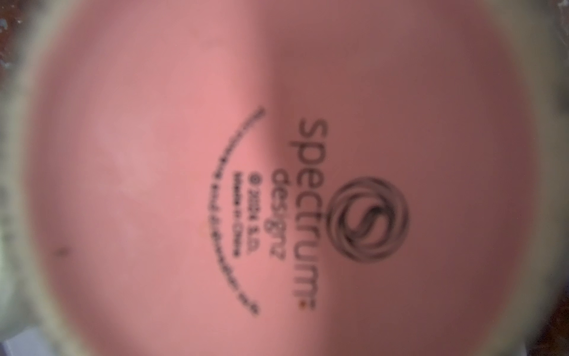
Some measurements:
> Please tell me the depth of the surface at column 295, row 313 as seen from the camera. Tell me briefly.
Roughly 1.7 in from the viewpoint.
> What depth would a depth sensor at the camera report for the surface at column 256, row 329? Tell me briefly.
About 1.7 in from the camera.
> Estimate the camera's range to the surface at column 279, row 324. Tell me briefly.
It's roughly 1.7 in from the lens.
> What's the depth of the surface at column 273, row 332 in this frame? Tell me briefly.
It's roughly 1.8 in from the lens.
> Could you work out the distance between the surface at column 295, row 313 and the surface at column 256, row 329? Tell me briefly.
I'd say 0.4 in.
